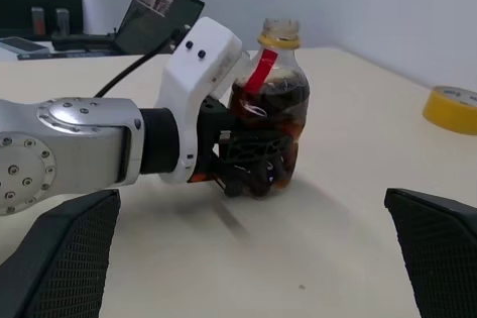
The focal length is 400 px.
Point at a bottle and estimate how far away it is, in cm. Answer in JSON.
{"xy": [270, 93], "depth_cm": 30.2}
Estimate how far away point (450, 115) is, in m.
0.520
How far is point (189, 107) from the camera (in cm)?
26.7
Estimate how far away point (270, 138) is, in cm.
31.8
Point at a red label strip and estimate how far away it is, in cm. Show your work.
Position in the image: (268, 58)
Opposite edges: (250, 92), (272, 51)
Span in pixels = sqrt((272 - 250)^2 + (92 - 51)^2) = 47 px
Physical span ≈ 3.4 cm
Depth = focal length * physical span / span in pixels = 400 * 3.4 / 47 = 28.9 cm
